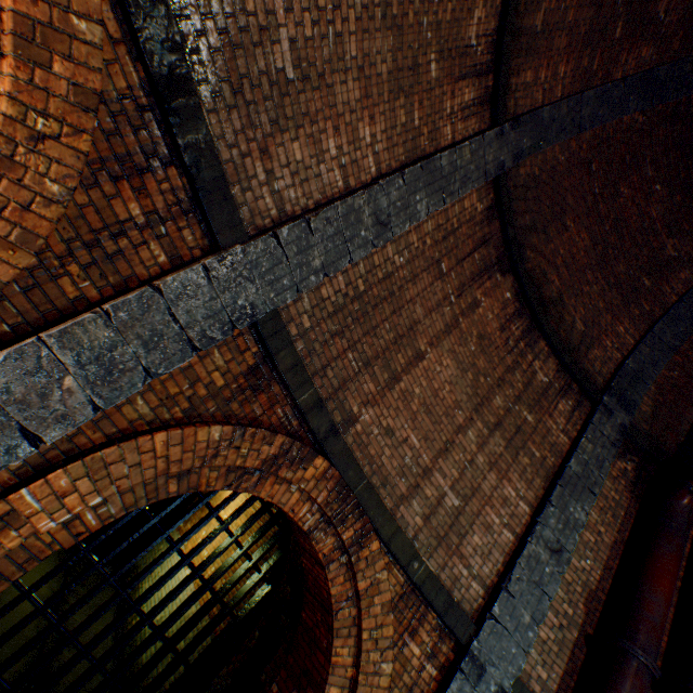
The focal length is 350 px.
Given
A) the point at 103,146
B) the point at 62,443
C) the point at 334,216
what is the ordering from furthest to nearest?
the point at 334,216 → the point at 62,443 → the point at 103,146

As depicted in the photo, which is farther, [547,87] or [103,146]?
[547,87]

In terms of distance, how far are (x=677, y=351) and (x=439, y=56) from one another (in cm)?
803

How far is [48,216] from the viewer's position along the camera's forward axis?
2.11 m

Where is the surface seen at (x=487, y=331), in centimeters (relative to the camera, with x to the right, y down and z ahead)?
(246, -25, 603)

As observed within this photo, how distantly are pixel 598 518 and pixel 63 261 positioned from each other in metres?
7.81

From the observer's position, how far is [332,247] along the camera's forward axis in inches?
145

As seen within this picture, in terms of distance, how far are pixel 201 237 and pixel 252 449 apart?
2.04 meters

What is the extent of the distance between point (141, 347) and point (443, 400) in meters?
4.11

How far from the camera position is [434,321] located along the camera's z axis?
5.27 metres

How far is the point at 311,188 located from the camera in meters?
3.54

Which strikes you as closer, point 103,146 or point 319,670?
point 103,146

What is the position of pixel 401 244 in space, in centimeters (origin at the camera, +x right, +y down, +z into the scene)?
(74, -138, 468)

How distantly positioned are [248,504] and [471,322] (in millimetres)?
5081

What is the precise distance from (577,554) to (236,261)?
6.49 m

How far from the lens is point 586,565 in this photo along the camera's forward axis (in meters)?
5.34

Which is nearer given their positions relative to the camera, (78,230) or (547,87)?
(78,230)

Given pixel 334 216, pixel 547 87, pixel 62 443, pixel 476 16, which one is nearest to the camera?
pixel 62 443

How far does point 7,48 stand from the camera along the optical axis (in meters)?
1.86

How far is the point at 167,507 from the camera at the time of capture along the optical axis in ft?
18.5

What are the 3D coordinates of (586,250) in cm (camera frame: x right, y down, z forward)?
(529, -211, 764)

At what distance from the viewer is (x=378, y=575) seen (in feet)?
13.5

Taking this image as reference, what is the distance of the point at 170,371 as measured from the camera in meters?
3.01
